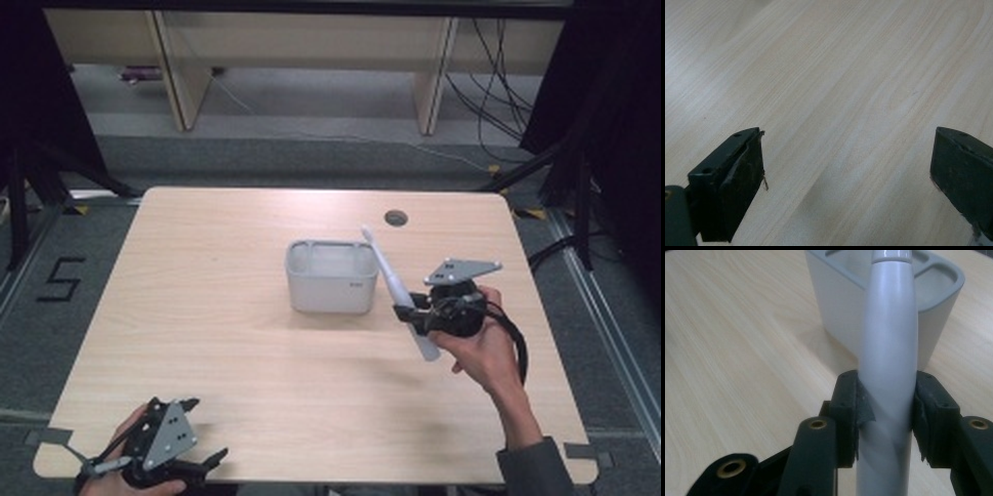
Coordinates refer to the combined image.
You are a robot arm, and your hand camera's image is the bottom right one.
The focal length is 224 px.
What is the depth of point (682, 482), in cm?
20.0
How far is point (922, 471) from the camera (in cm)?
20.5
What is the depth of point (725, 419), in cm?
23.1
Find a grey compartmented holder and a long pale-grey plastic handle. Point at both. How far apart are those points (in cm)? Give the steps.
Grey compartmented holder: pixel (932, 285), depth ≈ 20.2 cm
Long pale-grey plastic handle: pixel (888, 353), depth ≈ 8.6 cm
Gap in the image plane ≈ 9.0 cm
Depth gap = 20.2 - 8.6 = 11.6 cm
Distance = sqrt(gap in the image plane^2 + depth gap^2) = sqrt(9.0^2 + 11.6^2) = 14.7 cm
